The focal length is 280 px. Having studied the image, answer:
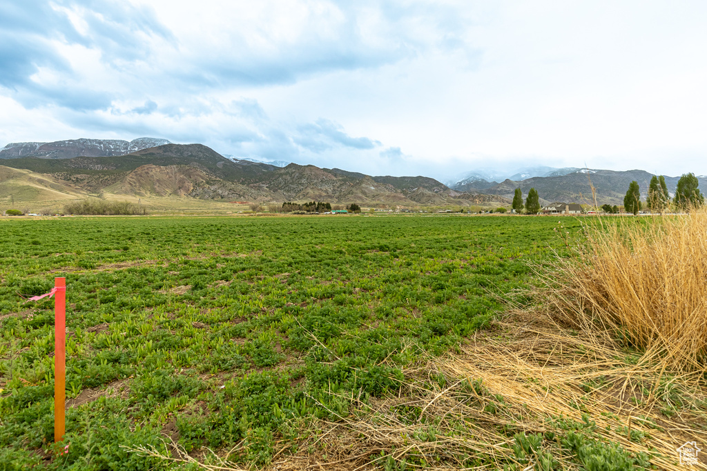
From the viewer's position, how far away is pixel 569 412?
3.29 metres

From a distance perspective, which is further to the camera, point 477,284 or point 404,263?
point 404,263

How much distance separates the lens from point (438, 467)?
278cm

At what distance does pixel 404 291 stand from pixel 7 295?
11672mm

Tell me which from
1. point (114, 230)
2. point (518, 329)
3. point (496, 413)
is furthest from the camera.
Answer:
point (114, 230)

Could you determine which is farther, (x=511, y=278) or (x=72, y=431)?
(x=511, y=278)

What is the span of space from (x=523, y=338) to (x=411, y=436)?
12.2ft

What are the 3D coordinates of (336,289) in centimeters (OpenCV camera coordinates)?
(-54, 174, 902)

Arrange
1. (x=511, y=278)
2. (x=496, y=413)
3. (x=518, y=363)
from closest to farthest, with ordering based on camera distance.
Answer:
(x=496, y=413) < (x=518, y=363) < (x=511, y=278)

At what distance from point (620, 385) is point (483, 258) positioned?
9.59 meters

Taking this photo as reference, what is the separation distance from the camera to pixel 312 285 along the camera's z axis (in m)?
9.62

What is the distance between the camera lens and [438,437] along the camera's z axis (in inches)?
123

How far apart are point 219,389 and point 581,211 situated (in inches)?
322

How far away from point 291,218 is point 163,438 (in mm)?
65681

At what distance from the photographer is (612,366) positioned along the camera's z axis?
4.27 m

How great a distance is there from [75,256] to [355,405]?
56.4ft

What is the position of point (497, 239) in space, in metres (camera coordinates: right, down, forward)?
(10.18, 0.29, 20.03)

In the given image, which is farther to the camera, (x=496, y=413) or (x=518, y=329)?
(x=518, y=329)

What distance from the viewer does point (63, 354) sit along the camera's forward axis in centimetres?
296

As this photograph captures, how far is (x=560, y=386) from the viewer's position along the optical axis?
12.7 ft

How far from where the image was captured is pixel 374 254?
15125mm

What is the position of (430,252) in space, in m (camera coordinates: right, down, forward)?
(4.16, 0.93, 15.32)

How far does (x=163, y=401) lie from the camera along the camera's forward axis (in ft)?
13.4
